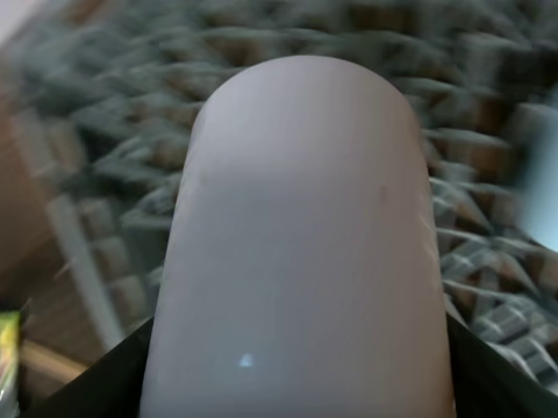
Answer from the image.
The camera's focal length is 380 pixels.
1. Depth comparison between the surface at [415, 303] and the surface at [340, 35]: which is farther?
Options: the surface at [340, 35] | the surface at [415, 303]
the surface at [340, 35]
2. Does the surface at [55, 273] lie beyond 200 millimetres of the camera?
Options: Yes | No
Yes
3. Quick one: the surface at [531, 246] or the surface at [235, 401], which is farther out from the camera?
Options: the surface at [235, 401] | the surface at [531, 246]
the surface at [531, 246]
